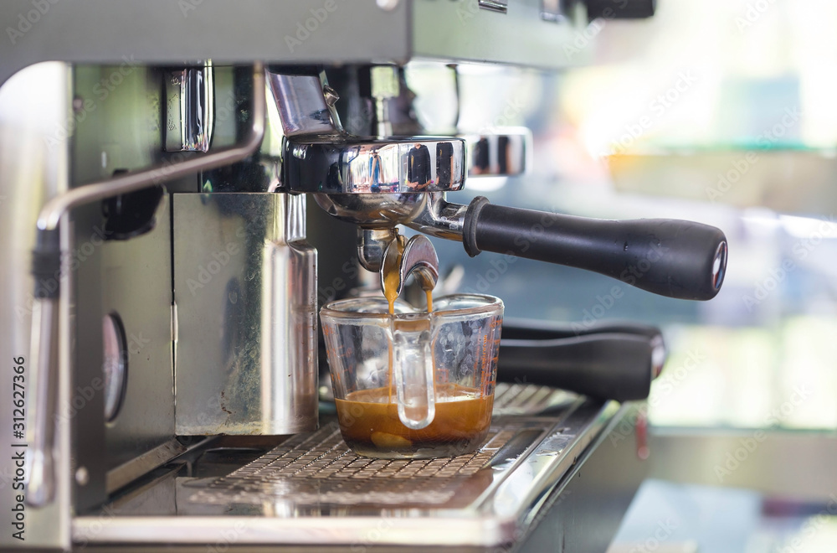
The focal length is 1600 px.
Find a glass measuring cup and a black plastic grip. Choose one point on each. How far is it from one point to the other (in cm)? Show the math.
Glass measuring cup: at (413, 373), depth: about 65.8 cm
Black plastic grip: at (606, 247), depth: about 64.5 cm
Gap in the image plane: about 9.3 cm
Depth gap = 65.8 - 64.5 = 1.3 cm
Straight-line distance = sqrt(gap in the image plane^2 + depth gap^2) = sqrt(9.3^2 + 1.3^2) = 9.4 cm
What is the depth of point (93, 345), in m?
0.630
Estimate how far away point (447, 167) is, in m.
0.678
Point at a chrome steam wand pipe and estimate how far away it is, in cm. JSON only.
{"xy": [53, 271], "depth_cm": 60.4}
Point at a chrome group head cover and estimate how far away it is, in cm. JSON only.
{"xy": [375, 165], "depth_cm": 66.1}
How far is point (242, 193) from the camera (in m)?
0.707
